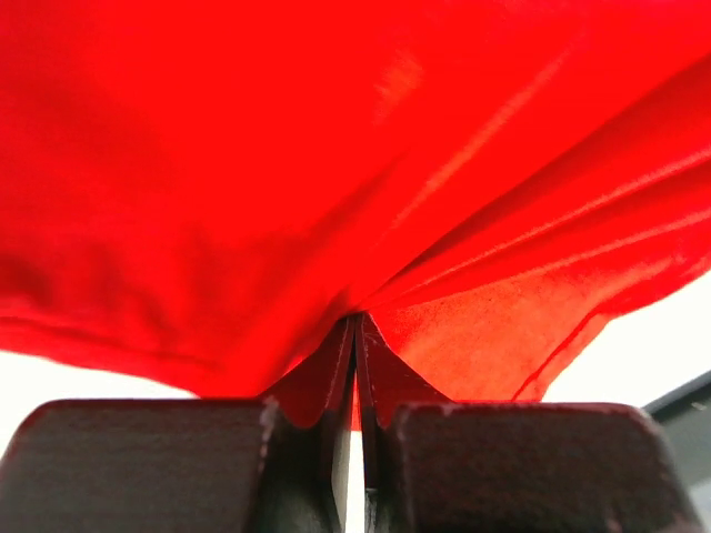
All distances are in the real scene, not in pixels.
Based on this photo, what's the distance between point column 216, row 124 and point column 73, row 355? Reply in plain English.
The vector from point column 216, row 124 to point column 73, row 355 has a length of 9.0 cm.
Distance of point column 168, row 248 from the lens? Reply in plain English.
The z-distance from the camera to point column 168, row 248 is 12.3 cm.
I want to know how far point column 329, row 201 is from the camera. Reply in plain English.
Relative to the camera, point column 329, row 201 sits at a depth of 12.1 cm.
